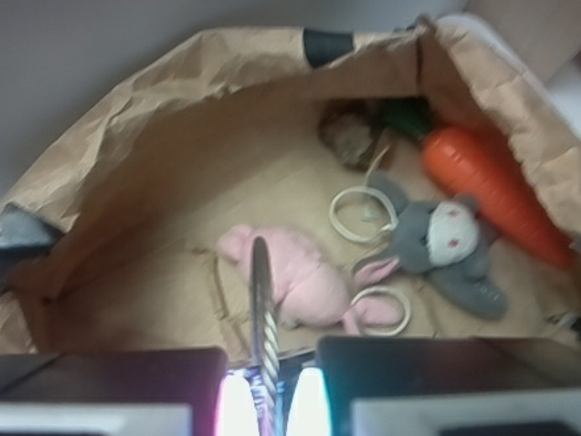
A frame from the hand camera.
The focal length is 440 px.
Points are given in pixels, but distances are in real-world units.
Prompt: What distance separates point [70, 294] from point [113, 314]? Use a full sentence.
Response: The Euclidean distance from point [70, 294] to point [113, 314] measures 0.030 metres.

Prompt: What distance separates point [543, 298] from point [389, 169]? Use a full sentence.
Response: The Euclidean distance from point [543, 298] to point [389, 169] measures 0.111 metres.

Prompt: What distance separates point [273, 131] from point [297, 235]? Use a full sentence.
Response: The Euclidean distance from point [273, 131] to point [297, 235] measures 0.071 metres.

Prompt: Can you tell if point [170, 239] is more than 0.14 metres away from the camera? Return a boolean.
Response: True

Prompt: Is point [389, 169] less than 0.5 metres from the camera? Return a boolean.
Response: True

